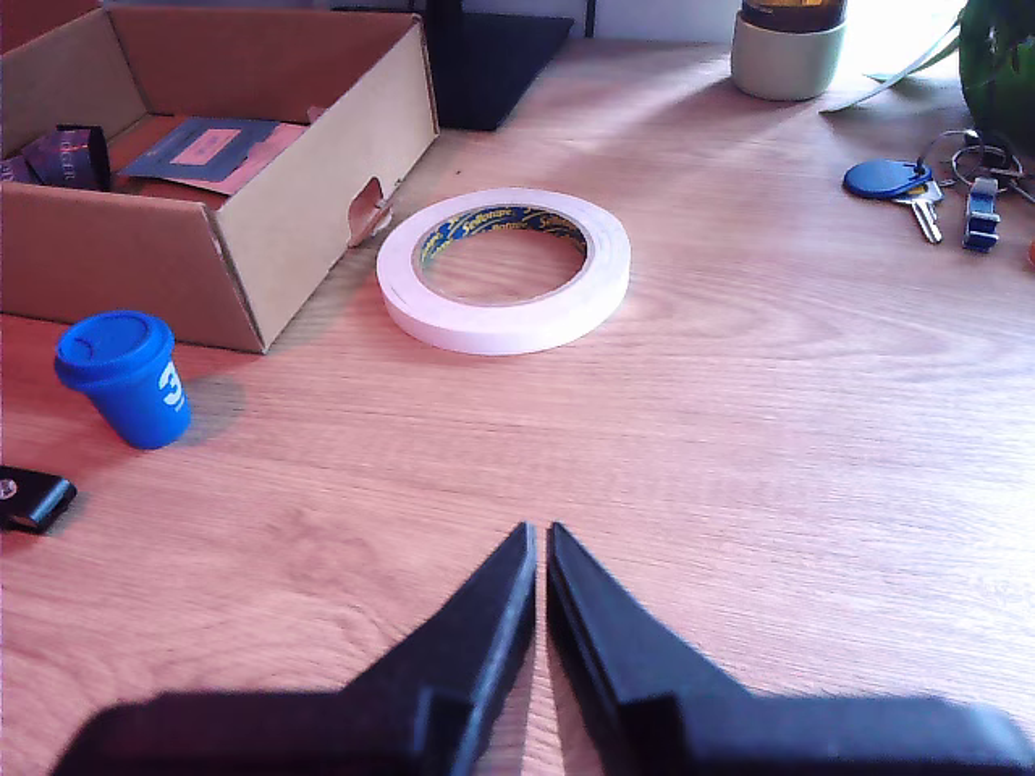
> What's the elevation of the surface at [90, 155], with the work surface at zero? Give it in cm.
~3.0 centimeters
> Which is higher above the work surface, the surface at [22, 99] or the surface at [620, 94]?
The surface at [22, 99]
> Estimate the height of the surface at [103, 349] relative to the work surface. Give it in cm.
~4.2 centimeters
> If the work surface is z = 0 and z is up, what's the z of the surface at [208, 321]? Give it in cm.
~1.6 centimeters
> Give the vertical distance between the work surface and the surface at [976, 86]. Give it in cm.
~2.4 centimeters
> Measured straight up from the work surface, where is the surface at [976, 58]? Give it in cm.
~3.6 centimeters
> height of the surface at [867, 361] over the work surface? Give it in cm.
~0.0 centimeters
